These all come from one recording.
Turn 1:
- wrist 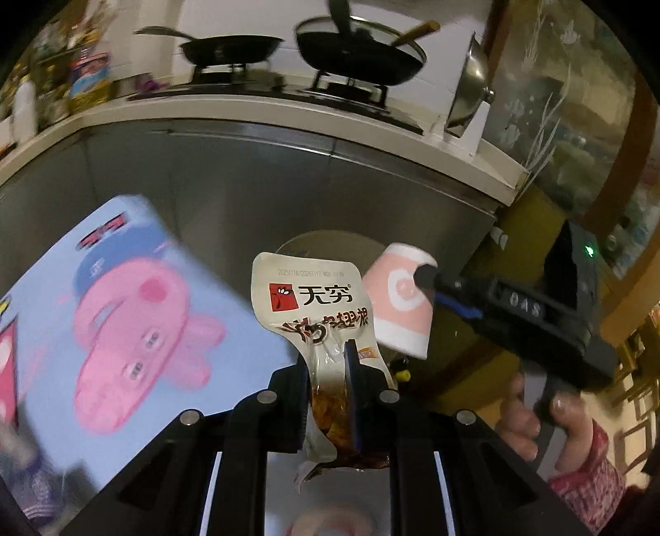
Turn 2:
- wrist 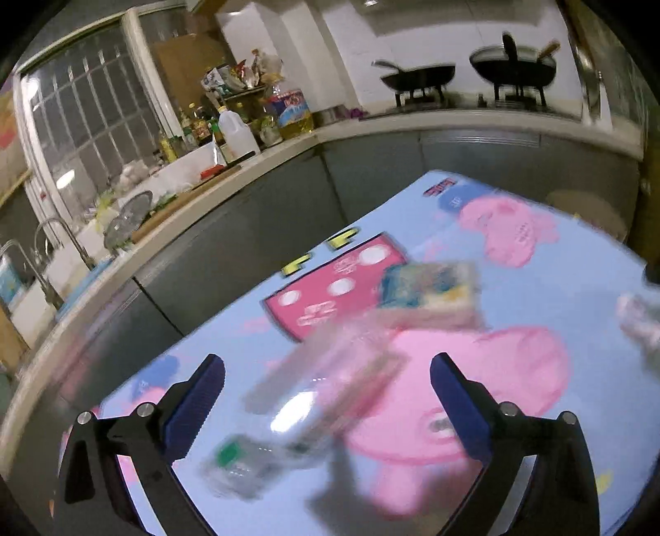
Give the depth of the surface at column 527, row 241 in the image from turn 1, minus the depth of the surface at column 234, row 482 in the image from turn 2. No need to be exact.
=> 0.22 metres
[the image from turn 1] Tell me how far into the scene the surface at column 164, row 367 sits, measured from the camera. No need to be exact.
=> 0.17 metres
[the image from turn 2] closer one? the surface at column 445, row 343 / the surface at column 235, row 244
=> the surface at column 445, row 343
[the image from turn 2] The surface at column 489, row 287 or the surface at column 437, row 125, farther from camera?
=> the surface at column 437, row 125
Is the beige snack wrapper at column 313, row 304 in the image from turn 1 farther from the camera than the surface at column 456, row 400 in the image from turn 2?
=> yep
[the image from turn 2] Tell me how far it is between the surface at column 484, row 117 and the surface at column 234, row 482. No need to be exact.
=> 0.84 metres
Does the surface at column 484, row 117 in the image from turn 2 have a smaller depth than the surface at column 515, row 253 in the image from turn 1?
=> nope
